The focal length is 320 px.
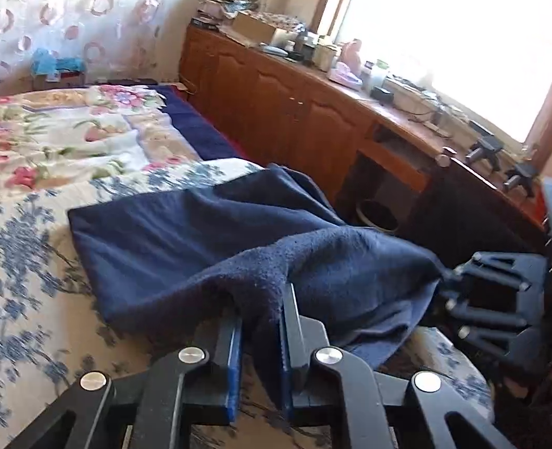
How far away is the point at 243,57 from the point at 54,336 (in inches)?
68.95

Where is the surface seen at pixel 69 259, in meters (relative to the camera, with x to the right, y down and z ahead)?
(-0.181, 0.031, 0.241)

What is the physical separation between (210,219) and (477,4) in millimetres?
1764

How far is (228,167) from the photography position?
0.438 metres

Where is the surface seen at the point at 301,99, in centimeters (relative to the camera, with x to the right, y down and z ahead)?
(12.4, -59.1, 145.7)

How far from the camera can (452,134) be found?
4.348 feet

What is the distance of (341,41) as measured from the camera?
5.568 feet

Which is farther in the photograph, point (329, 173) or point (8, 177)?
point (329, 173)

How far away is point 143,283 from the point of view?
0.237 meters

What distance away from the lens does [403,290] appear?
186 mm

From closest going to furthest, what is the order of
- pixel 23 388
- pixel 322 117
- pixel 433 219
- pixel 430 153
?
pixel 23 388 < pixel 433 219 < pixel 430 153 < pixel 322 117

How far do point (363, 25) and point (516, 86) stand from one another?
939 millimetres

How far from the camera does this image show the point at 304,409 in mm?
68

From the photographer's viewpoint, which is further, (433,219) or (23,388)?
(433,219)

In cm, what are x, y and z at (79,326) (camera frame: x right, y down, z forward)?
(-14.6, 7.7, 20.2)

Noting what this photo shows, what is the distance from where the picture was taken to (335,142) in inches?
55.07

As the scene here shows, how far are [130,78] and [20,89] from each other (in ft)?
2.445

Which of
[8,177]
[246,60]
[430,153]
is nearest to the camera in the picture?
[8,177]

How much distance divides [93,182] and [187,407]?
33.1 centimetres

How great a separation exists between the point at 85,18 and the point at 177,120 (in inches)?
43.49

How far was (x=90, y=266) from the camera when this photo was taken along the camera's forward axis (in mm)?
231

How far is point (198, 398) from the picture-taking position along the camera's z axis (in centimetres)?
6.8

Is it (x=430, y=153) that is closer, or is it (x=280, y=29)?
(x=430, y=153)
